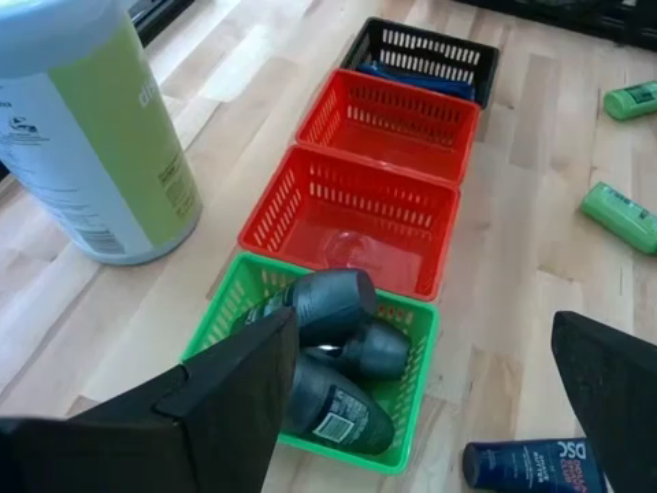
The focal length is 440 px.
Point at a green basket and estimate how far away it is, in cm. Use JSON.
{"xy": [260, 274], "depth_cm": 33.2}
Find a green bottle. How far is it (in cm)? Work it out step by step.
Pixel: (624, 218)
Edge pixels: (624, 238), (643, 209)
Size in pixels = √((643 - 624)² + (238 - 209)²) = 35 px
True size ≈ 3.4 cm
Distance from the camera = focal length · true size / size in pixels = 440 · 3.4 / 35 = 42.7 cm
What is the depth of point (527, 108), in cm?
52.7
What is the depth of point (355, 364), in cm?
30.4
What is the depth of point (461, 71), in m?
0.517
